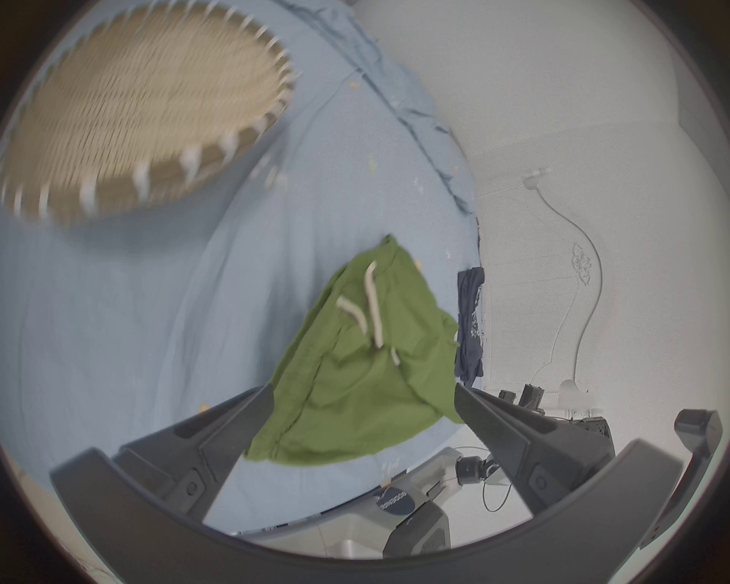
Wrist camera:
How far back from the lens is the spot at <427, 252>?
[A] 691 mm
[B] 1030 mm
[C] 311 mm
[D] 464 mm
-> D
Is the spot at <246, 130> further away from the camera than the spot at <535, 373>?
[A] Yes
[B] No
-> B
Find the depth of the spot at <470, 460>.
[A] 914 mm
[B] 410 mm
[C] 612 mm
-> B
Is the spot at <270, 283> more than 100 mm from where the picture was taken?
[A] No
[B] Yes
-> B
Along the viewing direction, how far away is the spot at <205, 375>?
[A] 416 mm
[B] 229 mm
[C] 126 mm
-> C
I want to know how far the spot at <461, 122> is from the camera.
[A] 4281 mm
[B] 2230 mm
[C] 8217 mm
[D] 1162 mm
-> D
